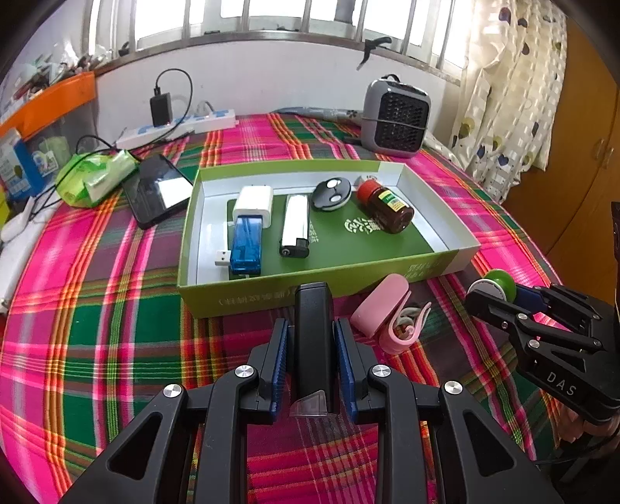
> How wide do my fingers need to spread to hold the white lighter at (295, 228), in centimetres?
2.1 centimetres
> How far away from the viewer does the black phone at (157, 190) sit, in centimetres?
22.1 centimetres
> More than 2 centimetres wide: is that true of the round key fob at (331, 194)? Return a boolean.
true
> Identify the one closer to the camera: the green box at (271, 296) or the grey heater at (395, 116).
the green box
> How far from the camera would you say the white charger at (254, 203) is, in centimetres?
19.3 centimetres
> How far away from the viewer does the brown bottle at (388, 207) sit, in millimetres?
202 millimetres
